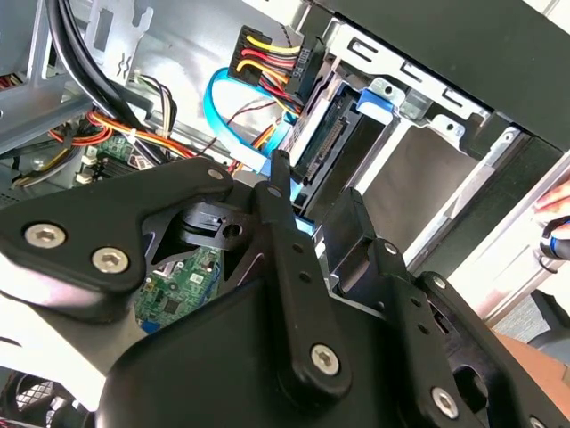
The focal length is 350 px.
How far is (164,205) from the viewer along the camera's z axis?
88 millimetres

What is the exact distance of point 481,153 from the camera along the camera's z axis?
0.162 metres

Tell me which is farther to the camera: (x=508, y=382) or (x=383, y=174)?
(x=383, y=174)

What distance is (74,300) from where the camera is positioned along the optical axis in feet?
0.203

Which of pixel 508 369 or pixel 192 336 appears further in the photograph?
pixel 508 369

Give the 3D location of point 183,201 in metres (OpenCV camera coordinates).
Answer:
(-0.027, -0.003, 0.094)

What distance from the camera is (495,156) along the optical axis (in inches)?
6.45

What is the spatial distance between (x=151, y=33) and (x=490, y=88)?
261 mm

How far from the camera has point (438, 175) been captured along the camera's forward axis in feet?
0.716

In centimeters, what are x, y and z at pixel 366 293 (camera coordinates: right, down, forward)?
(2.6, 2.6, 11.1)

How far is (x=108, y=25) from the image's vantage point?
0.765 ft

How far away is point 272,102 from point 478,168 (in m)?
0.188

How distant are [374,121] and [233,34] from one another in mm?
177

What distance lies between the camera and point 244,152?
16.0cm

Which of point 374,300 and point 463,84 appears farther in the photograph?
point 463,84

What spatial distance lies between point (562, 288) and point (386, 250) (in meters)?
0.654

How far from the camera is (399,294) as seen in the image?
96mm

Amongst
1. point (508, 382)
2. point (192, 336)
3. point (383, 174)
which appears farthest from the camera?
point (383, 174)

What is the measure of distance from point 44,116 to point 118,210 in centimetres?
20.3

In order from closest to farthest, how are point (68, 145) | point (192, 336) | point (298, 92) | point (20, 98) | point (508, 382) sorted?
1. point (192, 336)
2. point (508, 382)
3. point (298, 92)
4. point (20, 98)
5. point (68, 145)

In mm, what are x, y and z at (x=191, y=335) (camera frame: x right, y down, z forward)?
(-17, 23, 65)

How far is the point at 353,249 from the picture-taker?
128 mm

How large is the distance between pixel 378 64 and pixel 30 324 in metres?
0.142
